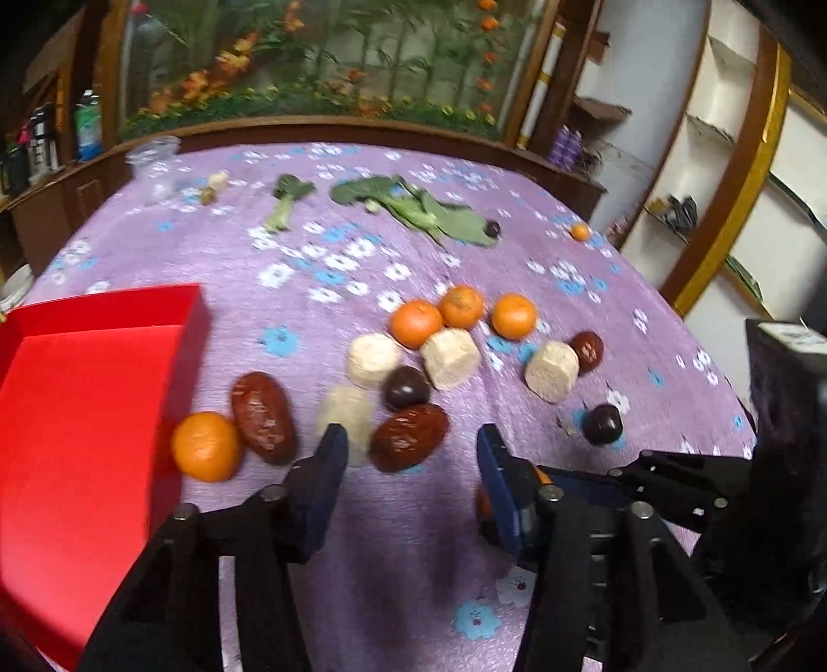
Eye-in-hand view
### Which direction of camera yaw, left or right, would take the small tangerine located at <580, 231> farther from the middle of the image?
left

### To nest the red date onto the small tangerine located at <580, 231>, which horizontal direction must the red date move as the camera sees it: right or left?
right

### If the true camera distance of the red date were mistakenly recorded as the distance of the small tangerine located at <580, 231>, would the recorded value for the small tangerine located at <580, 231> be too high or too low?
too low

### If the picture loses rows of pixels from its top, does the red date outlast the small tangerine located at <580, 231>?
yes

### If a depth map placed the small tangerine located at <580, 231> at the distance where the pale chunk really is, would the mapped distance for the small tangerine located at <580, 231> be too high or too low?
too low

